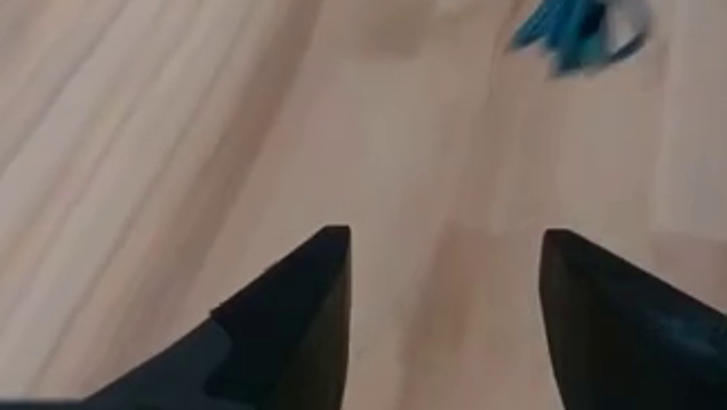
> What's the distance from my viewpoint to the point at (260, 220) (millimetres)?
376 mm.
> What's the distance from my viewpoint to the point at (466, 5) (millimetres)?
441 mm.
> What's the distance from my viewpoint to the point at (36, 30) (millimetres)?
489 mm.
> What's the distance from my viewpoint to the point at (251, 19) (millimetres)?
463 mm.
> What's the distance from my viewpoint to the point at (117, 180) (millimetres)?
405 mm.
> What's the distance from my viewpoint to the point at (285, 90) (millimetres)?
425 mm.
